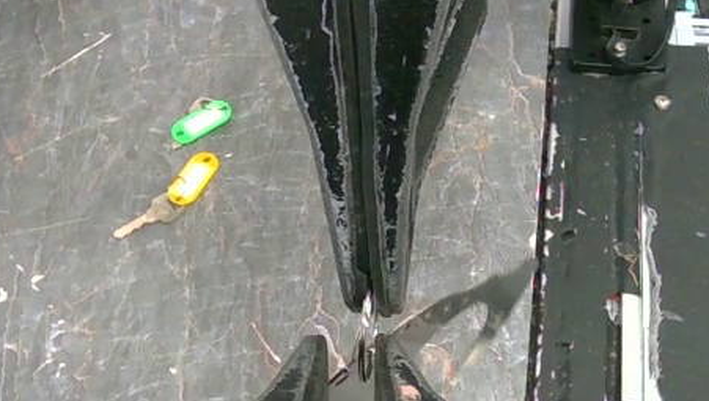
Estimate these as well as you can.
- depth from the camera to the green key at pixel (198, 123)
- 52 cm
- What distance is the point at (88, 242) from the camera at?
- 47 cm
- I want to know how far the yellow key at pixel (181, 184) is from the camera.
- 49 cm
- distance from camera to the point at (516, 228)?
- 44 cm
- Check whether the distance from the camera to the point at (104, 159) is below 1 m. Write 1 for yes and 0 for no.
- 1
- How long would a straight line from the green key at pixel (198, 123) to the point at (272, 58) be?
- 9 cm
